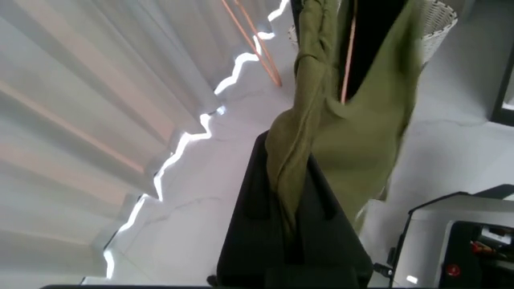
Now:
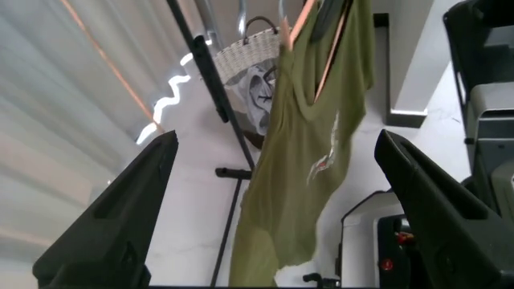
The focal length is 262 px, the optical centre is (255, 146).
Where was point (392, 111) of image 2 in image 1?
[504, 105]
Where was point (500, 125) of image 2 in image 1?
out of view
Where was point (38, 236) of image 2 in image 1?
[127, 159]
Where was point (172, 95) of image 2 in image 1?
[252, 51]
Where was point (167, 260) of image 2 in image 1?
[225, 205]
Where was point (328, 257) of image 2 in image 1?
[382, 243]
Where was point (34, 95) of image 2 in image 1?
[139, 34]
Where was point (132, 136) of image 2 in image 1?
[211, 85]
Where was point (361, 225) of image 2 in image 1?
[431, 222]
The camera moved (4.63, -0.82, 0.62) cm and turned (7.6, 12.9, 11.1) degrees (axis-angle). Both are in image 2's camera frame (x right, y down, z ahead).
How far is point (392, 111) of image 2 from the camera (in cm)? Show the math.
Same point in image 1: (504, 105)
Lens distortion: small
With the camera's turn undone = (504, 105) rotated by (-7.6, -12.9, -11.1) degrees = (400, 110)
Shift in x = 400 - 392 = 8 px, too small to triangulate
Estimated depth ~ 113.9 cm
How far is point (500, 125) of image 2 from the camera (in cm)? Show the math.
Same point in image 1: out of view, so can't triangulate
Estimated depth ~ 36.1 cm
